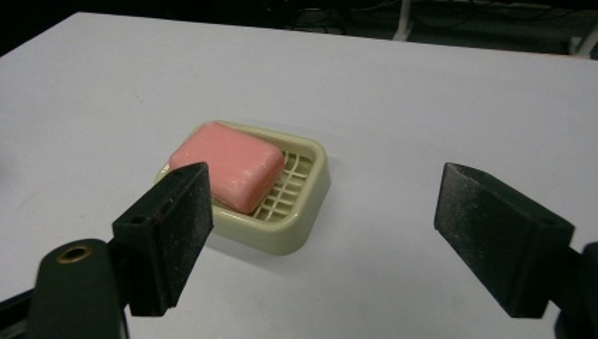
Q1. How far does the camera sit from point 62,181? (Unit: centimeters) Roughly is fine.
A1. 30 centimeters.

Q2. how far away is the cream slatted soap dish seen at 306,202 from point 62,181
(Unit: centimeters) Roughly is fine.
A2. 25 centimeters.

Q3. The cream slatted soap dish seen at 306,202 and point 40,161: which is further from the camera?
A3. Point 40,161.

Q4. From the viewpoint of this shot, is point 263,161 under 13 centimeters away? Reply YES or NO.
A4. NO.

